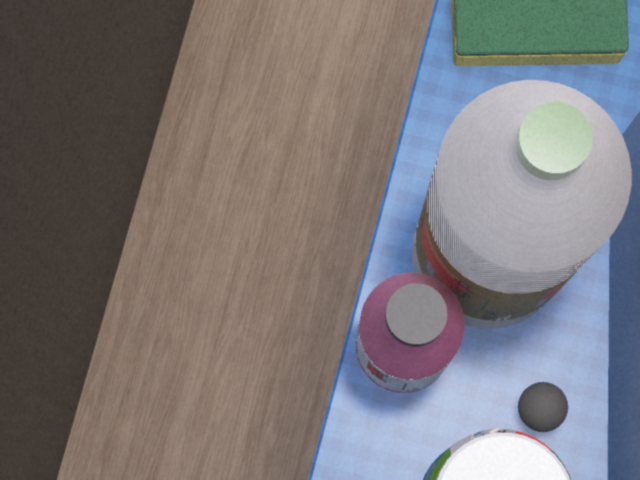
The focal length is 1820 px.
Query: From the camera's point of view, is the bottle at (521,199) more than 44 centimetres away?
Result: yes
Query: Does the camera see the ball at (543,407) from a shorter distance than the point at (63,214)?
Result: yes
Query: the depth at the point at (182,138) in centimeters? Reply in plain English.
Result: I'd estimate 194.2 centimetres.
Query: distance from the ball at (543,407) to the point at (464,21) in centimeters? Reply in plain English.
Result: Looks like 22.4 centimetres.
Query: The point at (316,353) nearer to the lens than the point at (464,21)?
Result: no
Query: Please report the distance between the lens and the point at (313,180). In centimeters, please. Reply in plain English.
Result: That's 193.5 centimetres.
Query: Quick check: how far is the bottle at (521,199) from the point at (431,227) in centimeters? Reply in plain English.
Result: They're about 11.9 centimetres apart.
